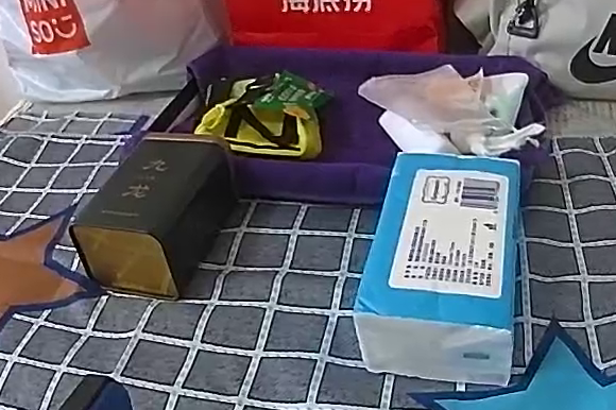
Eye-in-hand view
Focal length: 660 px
- How far from the camera would you say the box seen at (435,295) is?
- 0.361 m
- the box seen at (435,295), width
- 0.088 m
- What depth would a depth sensor at the camera report for the white plastic bag seen at (93,7)?
- 0.579 m
